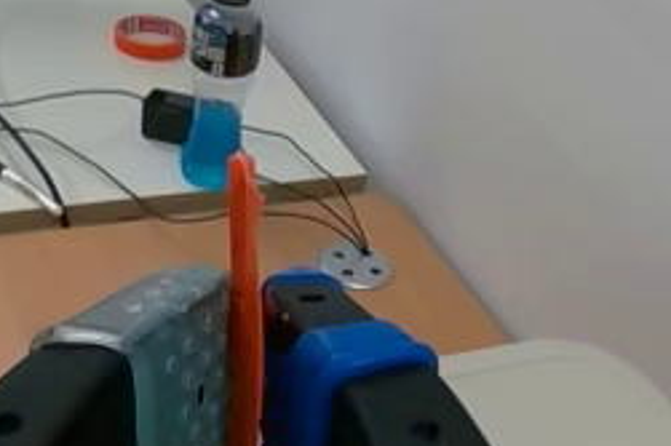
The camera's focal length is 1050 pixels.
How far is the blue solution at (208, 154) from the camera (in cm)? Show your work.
Actual size ~ 9.4 cm
Endpoints: (199, 188), (224, 103)
Size in pixels = sqrt((224 - 199)**2 + (188 - 103)**2) = 89 px
Depth = focal length * actual size / size in pixels = 1050 * 9.4 / 89 = 110.9 cm
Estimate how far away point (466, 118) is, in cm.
103.0
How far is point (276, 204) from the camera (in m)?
1.127
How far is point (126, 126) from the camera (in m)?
1.180
